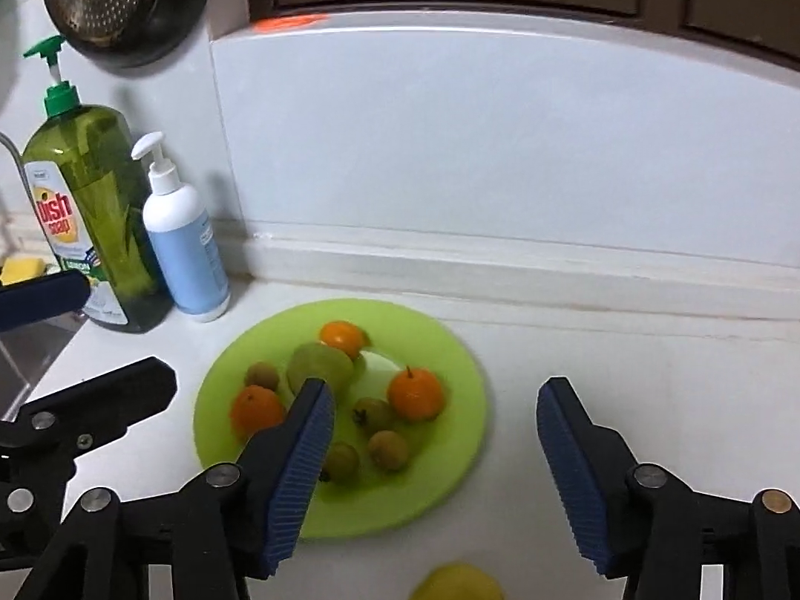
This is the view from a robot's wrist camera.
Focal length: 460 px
Operator: is a 2cm opening between the fingers too small for the small orange near (414, 390)? Yes or no?
Robot: yes
Operator: If the robot picked up the lime-green plate near (401, 337), which way would it have to carry it in the image to reach the green soap bottle, down or up?
Robot: up
Operator: Which horizontal direction in the frame leads the lime-green plate near (401, 337) to the green soap bottle?
Robot: left
Operator: Going by the picture alone, is the small orange near (414, 390) up or down from the green soap bottle? One word.
Robot: down
Operator: I need the small orange near (414, 390) at the green soap bottle. Do I move it left or right in the picture?
Robot: left
